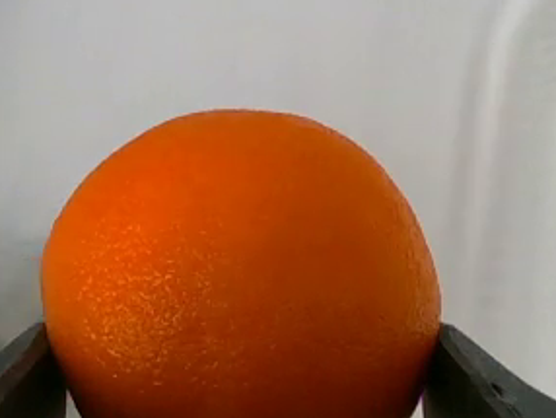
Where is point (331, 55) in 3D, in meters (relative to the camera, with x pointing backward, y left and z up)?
(-0.452, -0.031, 0.090)

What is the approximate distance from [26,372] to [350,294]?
50mm

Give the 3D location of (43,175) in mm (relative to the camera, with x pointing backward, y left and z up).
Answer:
(-506, 156, 22)

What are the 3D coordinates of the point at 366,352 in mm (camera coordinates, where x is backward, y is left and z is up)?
(-113, -13, -22)

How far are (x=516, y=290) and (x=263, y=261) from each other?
0.287m

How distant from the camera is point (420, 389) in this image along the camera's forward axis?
130 mm

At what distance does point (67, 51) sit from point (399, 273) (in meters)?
0.458

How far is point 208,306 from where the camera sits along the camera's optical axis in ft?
0.354

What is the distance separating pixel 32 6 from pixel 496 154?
0.368 meters

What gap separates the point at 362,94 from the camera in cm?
43.7

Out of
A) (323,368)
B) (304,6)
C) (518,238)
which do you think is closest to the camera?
(323,368)

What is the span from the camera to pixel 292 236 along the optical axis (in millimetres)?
111

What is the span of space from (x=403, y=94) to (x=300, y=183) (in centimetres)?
32.4

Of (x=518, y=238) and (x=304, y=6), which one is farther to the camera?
(x=304, y=6)

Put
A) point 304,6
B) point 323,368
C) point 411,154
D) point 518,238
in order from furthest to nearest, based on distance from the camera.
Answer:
1. point 304,6
2. point 411,154
3. point 518,238
4. point 323,368

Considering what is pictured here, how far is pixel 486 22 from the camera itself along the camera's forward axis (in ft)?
1.384

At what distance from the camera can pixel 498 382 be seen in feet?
0.361

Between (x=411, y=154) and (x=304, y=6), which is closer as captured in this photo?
(x=411, y=154)

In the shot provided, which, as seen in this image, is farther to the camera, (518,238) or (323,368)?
(518,238)

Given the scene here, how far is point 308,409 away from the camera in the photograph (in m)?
0.111

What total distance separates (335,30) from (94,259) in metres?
0.365

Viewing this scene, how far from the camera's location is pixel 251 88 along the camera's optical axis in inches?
18.33

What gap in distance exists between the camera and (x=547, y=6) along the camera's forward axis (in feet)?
1.129
